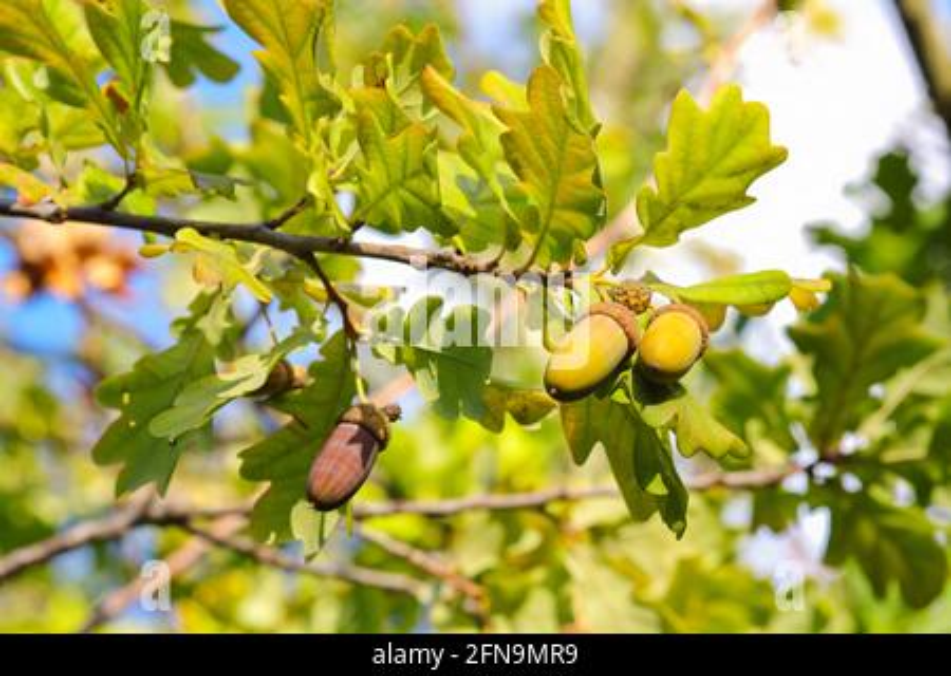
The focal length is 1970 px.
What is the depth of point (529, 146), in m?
0.436
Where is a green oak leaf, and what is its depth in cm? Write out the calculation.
Pixel: (299, 440)
Edges: (254, 535), (345, 336)
Apparent span = √((345 - 254)² + (535 - 336)²) = 219 px
Physical span ≈ 5.3 cm
Depth = focal length · physical span / apparent span = 1970 · 5.3 / 219 = 47.7 cm
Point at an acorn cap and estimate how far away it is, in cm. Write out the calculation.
Pixel: (373, 419)
Edges: (343, 412), (398, 419)
Apparent span = √((398 - 343)² + (419 - 412)²) = 55 px
Physical span ≈ 1.3 cm
Depth = focal length · physical span / apparent span = 1970 · 1.3 / 55 = 46.6 cm
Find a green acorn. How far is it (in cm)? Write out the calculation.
Pixel: (592, 351)
Edges: (552, 398), (630, 311)
Apparent span = √((630 - 552)² + (398 - 311)²) = 117 px
Physical span ≈ 2.5 cm
Depth = focal length · physical span / apparent span = 1970 · 2.5 / 117 = 42.1 cm
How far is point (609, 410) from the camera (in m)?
0.457
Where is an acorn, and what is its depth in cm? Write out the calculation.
Pixel: (349, 455)
Edges: (315, 508), (385, 406)
Apparent span = √((385 - 315)² + (508 - 406)²) = 124 px
Physical span ≈ 2.7 cm
Depth = focal length · physical span / apparent span = 1970 · 2.7 / 124 = 42.9 cm
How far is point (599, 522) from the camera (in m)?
0.678
